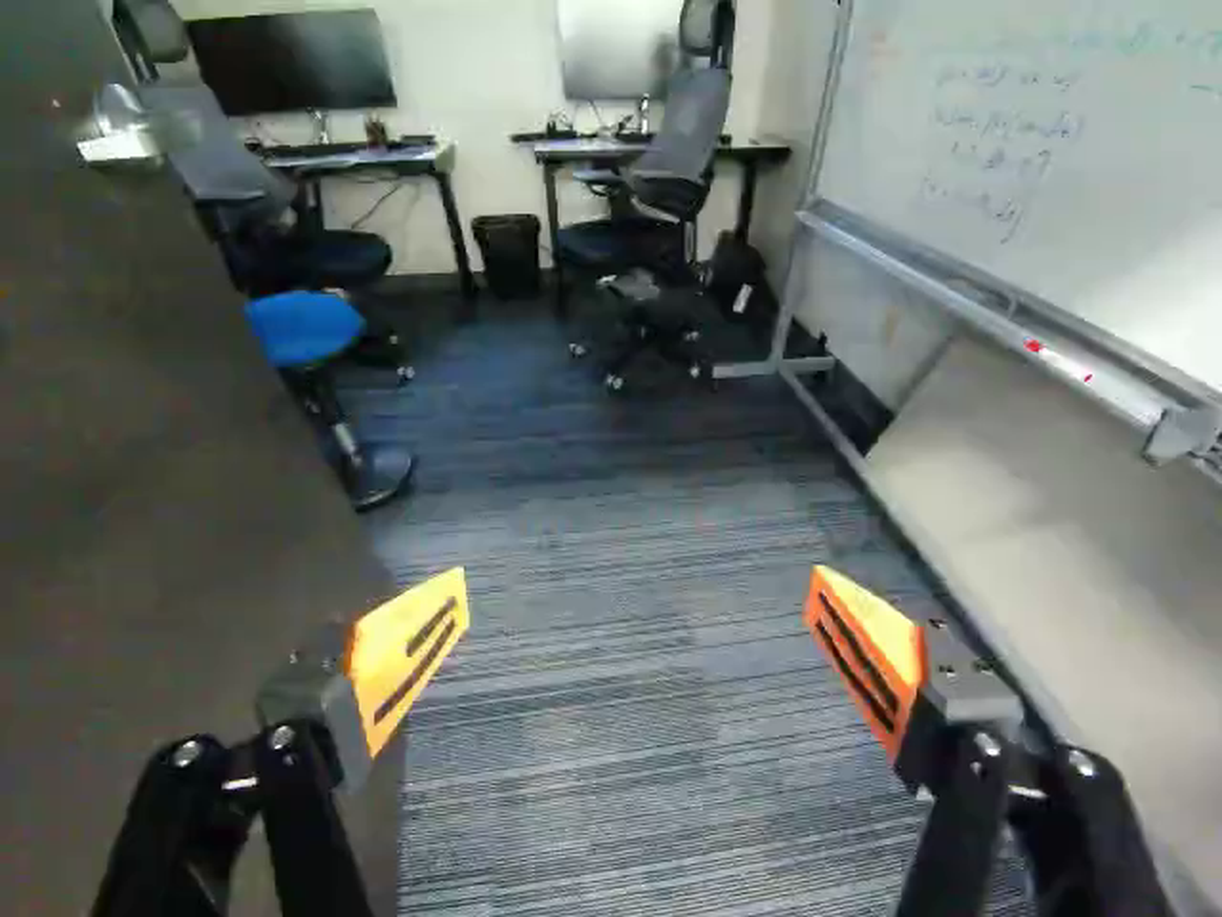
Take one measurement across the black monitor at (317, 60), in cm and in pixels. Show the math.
Physical size: about 80.9 cm
Edge pixels: (199, 67), (384, 57)
Size in the image = sqrt((384 - 199)^2 + (67 - 57)^2) = 185 px
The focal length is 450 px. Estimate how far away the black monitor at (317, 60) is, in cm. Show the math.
Distance = focal length * physical size / size in the image = 450 * 80.9 / 185 = 196.8 cm
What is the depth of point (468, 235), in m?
2.67
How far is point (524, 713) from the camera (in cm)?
96.4
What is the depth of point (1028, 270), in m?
0.81
